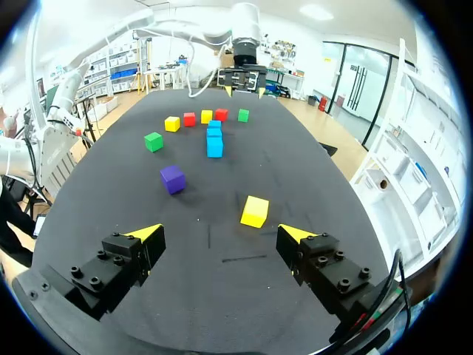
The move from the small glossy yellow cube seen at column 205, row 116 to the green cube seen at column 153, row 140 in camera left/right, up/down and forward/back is 3.7 inches left, 3.6 inches down and 4.8 inches back.
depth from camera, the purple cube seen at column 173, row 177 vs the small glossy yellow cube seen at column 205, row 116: closer
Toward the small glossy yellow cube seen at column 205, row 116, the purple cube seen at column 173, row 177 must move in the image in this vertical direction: up.
